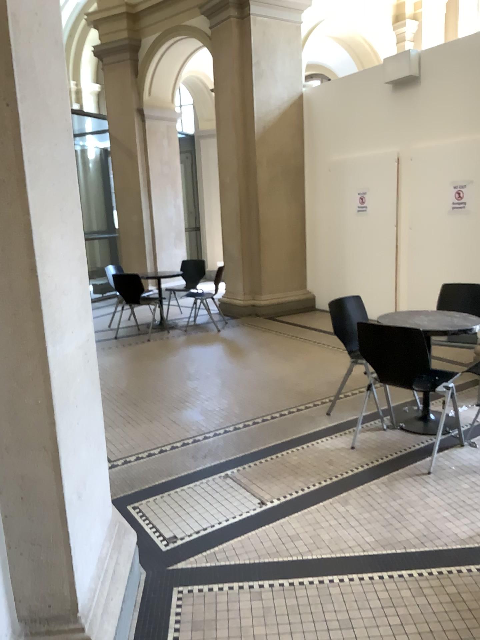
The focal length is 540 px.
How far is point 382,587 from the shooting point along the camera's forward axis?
6.87 ft

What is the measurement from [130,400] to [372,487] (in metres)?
2.24

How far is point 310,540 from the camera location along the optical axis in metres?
2.40

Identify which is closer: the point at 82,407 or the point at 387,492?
the point at 82,407

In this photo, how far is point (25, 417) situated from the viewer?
4.91ft

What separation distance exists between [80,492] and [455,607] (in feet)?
4.65

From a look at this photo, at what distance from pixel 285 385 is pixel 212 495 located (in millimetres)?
1798

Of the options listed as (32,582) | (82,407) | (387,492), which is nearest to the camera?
(32,582)

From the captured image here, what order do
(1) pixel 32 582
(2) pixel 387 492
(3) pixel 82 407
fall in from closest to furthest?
1. (1) pixel 32 582
2. (3) pixel 82 407
3. (2) pixel 387 492

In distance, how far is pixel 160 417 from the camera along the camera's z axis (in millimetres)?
3969

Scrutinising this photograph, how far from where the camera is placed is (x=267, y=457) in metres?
3.24

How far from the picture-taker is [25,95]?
1.40m

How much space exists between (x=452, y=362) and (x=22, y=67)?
2859mm

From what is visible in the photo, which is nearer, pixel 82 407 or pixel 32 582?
pixel 32 582

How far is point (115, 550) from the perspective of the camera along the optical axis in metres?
2.00

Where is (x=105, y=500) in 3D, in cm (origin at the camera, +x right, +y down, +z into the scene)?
(-52, 69, 204)

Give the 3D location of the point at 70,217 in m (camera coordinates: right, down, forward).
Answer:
(-0.56, -0.33, 1.77)

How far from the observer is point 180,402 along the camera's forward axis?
425 cm

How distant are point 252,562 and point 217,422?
1.59 m

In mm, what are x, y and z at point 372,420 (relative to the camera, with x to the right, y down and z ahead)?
(905, 701, 3686)

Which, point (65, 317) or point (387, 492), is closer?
point (65, 317)

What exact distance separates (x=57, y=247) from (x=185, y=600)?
1.41 m

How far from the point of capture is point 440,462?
308 centimetres
